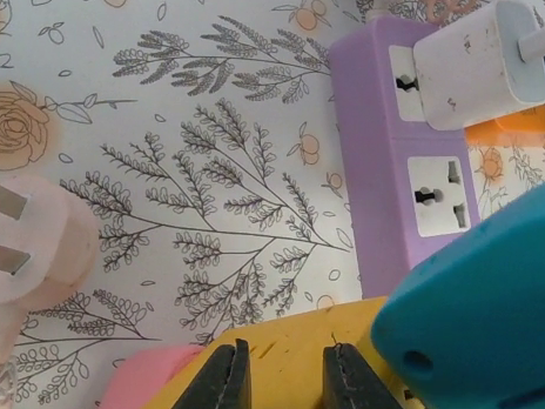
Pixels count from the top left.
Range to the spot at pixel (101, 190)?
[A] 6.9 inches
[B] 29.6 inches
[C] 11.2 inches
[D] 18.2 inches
[A]
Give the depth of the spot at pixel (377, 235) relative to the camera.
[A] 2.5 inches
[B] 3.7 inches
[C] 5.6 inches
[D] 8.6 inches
[D]
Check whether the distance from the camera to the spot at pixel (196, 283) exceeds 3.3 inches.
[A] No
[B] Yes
[B]
